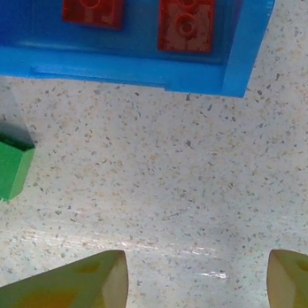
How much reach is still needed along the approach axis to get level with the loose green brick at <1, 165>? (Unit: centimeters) It's 13.4 cm.
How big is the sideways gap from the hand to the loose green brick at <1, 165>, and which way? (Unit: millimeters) That's 132 mm left.
